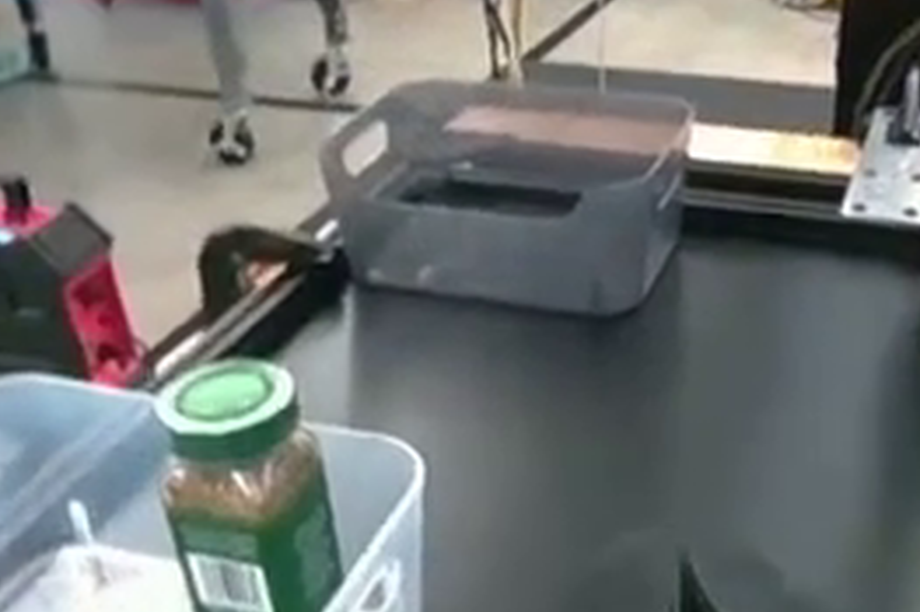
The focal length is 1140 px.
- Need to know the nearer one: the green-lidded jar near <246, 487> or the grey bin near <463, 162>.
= green-lidded jar
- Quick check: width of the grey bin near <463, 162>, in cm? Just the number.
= 20.0
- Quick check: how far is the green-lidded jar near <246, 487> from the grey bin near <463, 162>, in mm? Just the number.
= 431
